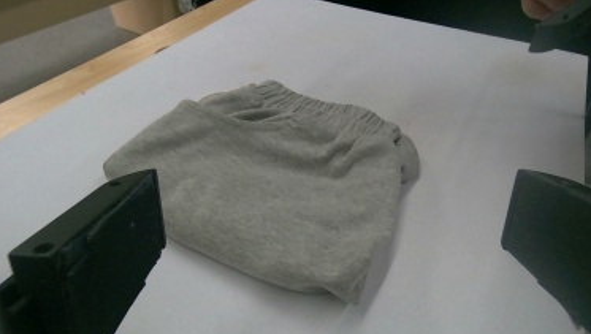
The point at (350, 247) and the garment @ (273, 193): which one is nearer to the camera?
The point at (350, 247), by the look of it.

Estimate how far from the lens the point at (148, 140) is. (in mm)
Around 271 mm.

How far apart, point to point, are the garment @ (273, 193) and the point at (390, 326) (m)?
Roughly 0.121 m in a straight line.

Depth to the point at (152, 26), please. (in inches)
77.9 in, roughly.

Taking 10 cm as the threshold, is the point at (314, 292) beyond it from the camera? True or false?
True.

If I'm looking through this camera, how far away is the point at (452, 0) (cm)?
Close to 75.8 cm.

